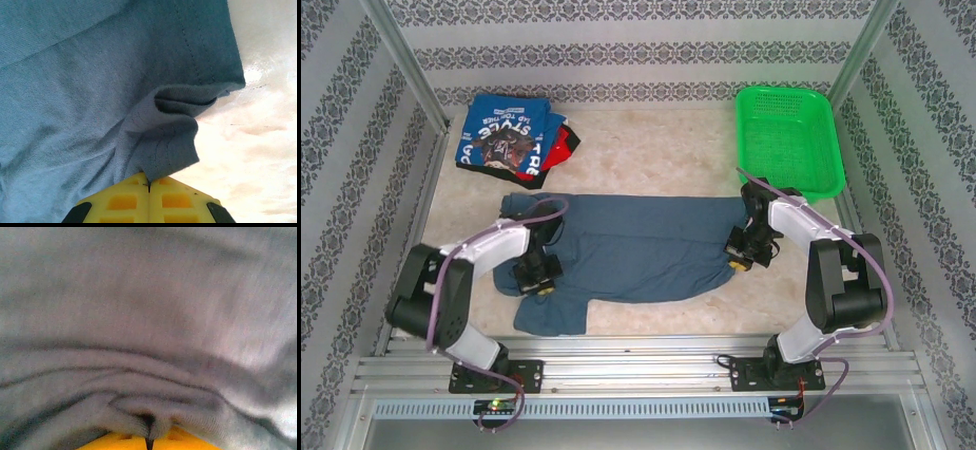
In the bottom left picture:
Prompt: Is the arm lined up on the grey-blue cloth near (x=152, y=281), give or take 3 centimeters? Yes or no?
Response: No.

